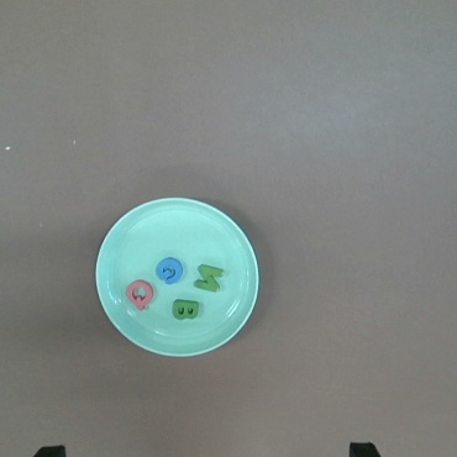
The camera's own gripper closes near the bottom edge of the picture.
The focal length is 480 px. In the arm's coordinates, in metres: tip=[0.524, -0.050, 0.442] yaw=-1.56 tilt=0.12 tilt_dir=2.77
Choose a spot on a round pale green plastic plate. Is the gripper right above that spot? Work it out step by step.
Round pale green plastic plate: pixel (185, 230)
Spot straight below the gripper: (242, 248)
Gap right in the picture ~ -0.070 m
Gap up in the picture ~ 0.022 m
Picture right, in the arm's axes = (cos(yaw), sin(yaw)) = (cos(-1.56), sin(-1.56)) = (0.011, -1.000)
Picture up, in the arm's axes = (-sin(yaw), cos(yaw)) = (1.000, 0.011)
Move = gap right * picture right + gap up * picture up = -0.070 * (0.011, -1.000) + 0.022 * (1.000, 0.011) = (0.021, 0.070) m
New position = tip + move = (0.524, -0.050) + (0.021, 0.070) = (0.545, 0.020) m
Distance to move = sqrt(0.021**2 + 0.070**2) = 0.073 m
Lined up (within 0.02 m)? 0.073 >= 0.02, so no
